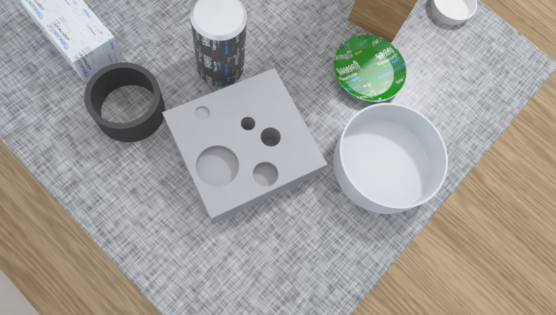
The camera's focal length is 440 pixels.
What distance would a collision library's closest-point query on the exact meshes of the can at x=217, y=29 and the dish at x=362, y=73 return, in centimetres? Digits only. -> 12.7
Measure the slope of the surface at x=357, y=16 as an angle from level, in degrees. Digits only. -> 90
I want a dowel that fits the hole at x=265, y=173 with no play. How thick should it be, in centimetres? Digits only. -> 3.2
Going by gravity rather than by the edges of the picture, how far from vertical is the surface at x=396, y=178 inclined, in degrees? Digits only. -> 90
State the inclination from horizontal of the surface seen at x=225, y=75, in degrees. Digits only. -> 90
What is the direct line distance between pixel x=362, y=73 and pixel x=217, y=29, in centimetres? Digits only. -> 23.9
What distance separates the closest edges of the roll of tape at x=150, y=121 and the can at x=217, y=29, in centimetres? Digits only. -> 6.0
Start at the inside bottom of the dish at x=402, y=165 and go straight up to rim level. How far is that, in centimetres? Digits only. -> 4.5
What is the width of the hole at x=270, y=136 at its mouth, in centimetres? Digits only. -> 2.6
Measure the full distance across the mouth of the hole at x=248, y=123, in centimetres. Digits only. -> 1.9
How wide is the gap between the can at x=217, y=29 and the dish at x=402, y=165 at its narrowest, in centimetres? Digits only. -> 16.1
